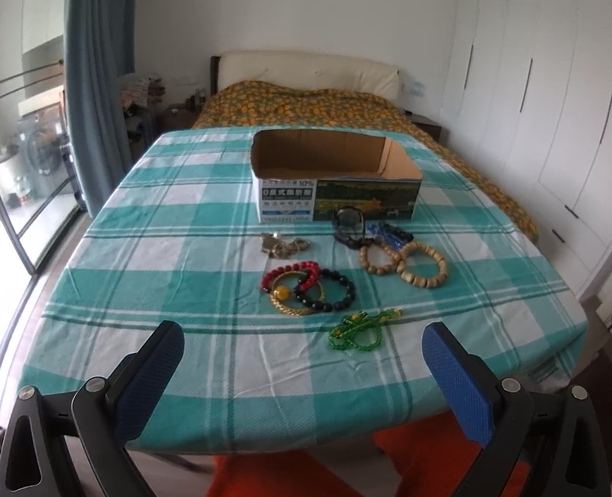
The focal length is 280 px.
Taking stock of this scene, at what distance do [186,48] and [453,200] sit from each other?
2.589 metres

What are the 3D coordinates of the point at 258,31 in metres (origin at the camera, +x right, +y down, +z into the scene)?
(-0.415, -1.916, 1.959)

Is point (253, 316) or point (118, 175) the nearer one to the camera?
point (253, 316)

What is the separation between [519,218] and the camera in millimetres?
1127

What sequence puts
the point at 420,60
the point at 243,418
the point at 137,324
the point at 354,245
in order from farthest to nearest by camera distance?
the point at 420,60, the point at 354,245, the point at 137,324, the point at 243,418

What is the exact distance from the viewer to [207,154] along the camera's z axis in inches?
26.07

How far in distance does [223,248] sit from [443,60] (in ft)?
10.378

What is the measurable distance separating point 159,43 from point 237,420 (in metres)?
2.885

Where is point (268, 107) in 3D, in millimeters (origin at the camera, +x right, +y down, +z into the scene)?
(-286, -1082, 1982)

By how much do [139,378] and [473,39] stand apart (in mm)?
3170

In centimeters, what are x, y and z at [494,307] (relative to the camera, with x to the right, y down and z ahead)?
(27.2, 8.7, 34.1)

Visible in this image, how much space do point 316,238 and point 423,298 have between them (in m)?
0.182

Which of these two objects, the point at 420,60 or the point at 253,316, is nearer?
the point at 253,316

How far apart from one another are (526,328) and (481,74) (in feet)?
8.829

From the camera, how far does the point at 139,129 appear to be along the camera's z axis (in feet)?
6.211

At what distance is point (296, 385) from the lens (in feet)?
0.833

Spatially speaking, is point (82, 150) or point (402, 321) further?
point (82, 150)

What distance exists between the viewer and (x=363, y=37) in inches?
82.54

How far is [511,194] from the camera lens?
6.111 feet

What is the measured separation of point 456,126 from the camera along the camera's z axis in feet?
8.029

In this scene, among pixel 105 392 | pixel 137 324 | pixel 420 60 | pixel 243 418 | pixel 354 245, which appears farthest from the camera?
pixel 420 60

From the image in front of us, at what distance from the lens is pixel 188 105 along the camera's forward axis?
7.424 feet

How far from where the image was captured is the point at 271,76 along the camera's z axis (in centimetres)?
210.8
